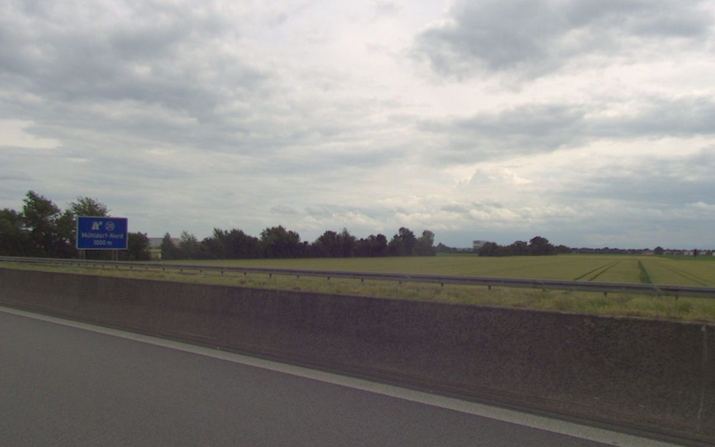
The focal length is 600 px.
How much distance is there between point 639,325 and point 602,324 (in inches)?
12.0

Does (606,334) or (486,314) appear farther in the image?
(486,314)

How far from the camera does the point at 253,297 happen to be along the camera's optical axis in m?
8.23

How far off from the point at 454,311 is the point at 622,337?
1.63 metres

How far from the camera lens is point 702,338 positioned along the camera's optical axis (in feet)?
15.0

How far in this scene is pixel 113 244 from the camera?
4789 cm

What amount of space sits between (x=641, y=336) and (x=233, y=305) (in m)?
5.52

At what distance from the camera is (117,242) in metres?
48.1

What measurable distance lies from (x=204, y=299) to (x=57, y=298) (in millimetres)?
5309

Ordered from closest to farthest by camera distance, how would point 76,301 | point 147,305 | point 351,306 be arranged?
point 351,306, point 147,305, point 76,301

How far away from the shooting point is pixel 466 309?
5995mm

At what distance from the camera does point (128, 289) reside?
34.7 ft

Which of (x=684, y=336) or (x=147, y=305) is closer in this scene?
(x=684, y=336)

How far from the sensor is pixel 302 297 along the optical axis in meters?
7.60

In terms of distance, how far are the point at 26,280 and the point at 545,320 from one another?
1245cm

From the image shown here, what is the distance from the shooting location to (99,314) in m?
11.0

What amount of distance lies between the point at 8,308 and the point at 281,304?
29.6ft

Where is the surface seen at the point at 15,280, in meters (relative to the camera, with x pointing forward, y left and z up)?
(14.27, 8.17, -1.31)

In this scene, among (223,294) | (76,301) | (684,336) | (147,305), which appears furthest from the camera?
(76,301)

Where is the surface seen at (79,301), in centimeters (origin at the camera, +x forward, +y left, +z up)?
(1168, 544, -148)

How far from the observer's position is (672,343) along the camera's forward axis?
470 cm

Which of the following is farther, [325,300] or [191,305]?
[191,305]

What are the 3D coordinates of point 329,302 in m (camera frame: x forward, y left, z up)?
(7.21, 0.33, -0.92)
